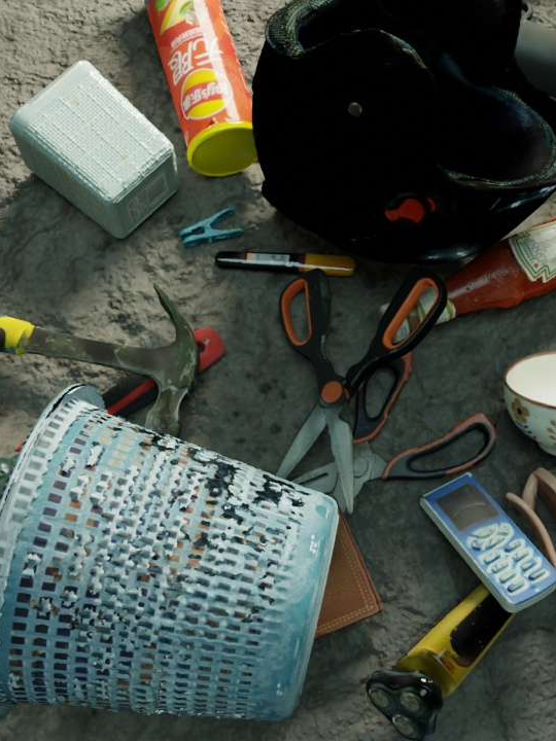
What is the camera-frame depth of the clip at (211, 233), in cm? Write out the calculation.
Edges: (179, 233), (234, 212)
Physical span across the line of sight ≈ 5.3 cm
Span in the image = √((234 - 179)² + (233 - 212)²) = 59 px
Focal length ≈ 940 px
Depth = focal length · physical span / span in the image = 940 · 5.3 / 59 = 84.4 cm
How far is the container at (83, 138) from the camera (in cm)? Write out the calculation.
Edges: (37, 93), (157, 209)
Physical span across the line of sight ≈ 14.4 cm
Span in the image = √((157 - 37)² + (209 - 93)²) = 167 px
Depth = focal length · physical span / span in the image = 940 · 14.4 / 167 = 81.1 cm
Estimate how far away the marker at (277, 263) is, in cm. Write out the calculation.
Edges: (214, 256), (355, 267)
Physical span across the line of sight ≈ 12.4 cm
Span in the image = √((355 - 214)² + (267 - 256)²) = 141 px
Depth = focal length · physical span / span in the image = 940 · 12.4 / 141 = 82.7 cm
